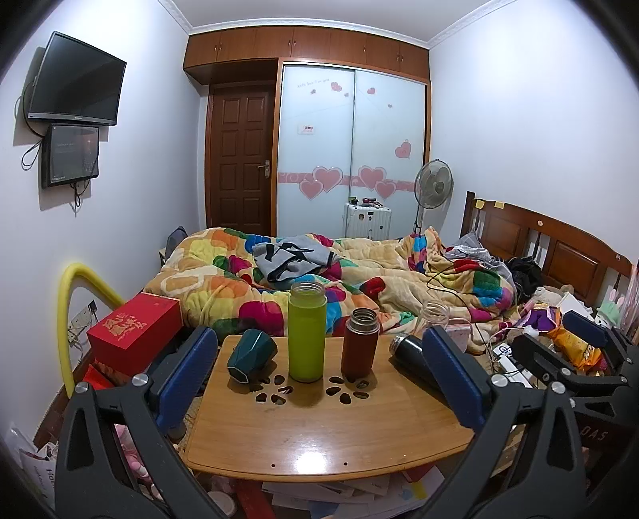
Input: For this image, determine the depth of the red box seen at [134, 331]. Use cm. A rough figure will do. Reply in plain English.
Output: In this image, the depth of the red box seen at [134, 331] is roughly 44 centimetres.
Input: Compute the depth of the dark green faceted cup seen at [252, 355] in camera coordinates. Use cm. A rough figure will do. Reply in plain English.
Output: From where the picture was taken, the dark green faceted cup seen at [252, 355] is about 39 centimetres away.
Input: What's nearer the camera in this picture, the surface at [408, 201] or the brown flask seen at [360, 343]? Reply in plain English.
Output: Between the surface at [408, 201] and the brown flask seen at [360, 343], the lens is nearest to the brown flask seen at [360, 343].
Input: Looking at this photo, what's the depth of the small wooden table seen at [320, 435] in cm? A rough figure will do. Reply in plain English.
Output: The small wooden table seen at [320, 435] sits 30 centimetres from the camera.
Input: From the camera, how far is the lime green bottle seen at [306, 333] in cm? A rough figure will do. Reply in plain English.
Output: The lime green bottle seen at [306, 333] appears at a camera distance of 37 centimetres.
Input: Estimate depth: the surface at [346, 256]. Use cm. A rough figure will do. Reply in plain English.
Output: In this image, the depth of the surface at [346, 256] is roughly 129 centimetres.
Input: How far off is the surface at [420, 392] from whoever took this picture in cm? A rough figure will do. Reply in plain English.
Output: From the lens, the surface at [420, 392] is about 38 centimetres away.
Input: Can you see whether the surface at [165, 249] or the surface at [176, 208] is farther from the camera? Reply in plain English.
Output: Of the pair the surface at [165, 249] and the surface at [176, 208], the one farther out is the surface at [176, 208].
